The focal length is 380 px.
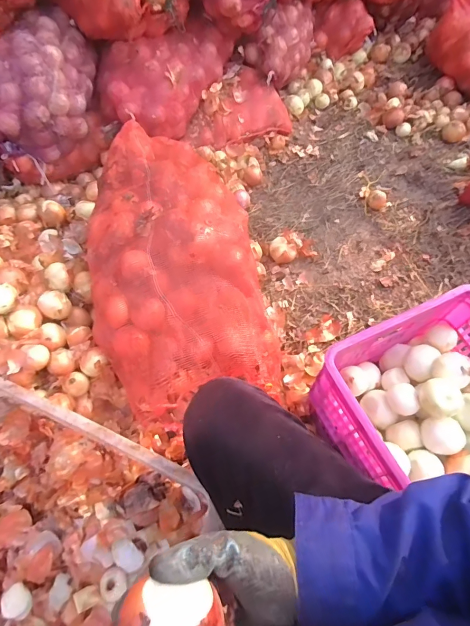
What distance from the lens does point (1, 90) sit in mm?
1033

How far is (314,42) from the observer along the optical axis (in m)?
1.526

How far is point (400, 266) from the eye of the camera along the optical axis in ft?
3.545

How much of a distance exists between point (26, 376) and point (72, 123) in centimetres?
75.9

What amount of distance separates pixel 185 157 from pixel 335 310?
0.584 m

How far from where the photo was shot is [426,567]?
0.310 m

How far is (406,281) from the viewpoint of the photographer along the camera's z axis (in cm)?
106.0

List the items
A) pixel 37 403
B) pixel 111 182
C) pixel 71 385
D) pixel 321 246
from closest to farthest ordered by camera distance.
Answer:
pixel 37 403 → pixel 71 385 → pixel 111 182 → pixel 321 246

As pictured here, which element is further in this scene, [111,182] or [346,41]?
[346,41]

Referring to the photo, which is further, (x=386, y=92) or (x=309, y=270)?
(x=386, y=92)

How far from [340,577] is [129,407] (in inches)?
26.11

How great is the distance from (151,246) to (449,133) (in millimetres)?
1248

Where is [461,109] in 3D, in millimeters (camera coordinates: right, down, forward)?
(860, -772, 1440)

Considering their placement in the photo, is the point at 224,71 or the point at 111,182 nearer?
the point at 111,182

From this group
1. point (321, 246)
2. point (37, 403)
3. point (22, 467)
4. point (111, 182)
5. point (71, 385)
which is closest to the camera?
point (37, 403)

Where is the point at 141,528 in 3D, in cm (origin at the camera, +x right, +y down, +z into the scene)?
(-15.9, 36.7, 64.6)

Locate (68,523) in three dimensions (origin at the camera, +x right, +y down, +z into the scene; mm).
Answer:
(-291, 368, 663)

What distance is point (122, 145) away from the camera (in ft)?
3.472

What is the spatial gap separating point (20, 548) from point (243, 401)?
0.565 m

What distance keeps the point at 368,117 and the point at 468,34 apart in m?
0.442

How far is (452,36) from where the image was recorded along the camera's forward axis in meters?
1.448

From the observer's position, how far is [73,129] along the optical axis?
114.7 centimetres

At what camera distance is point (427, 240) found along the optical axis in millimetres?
1164
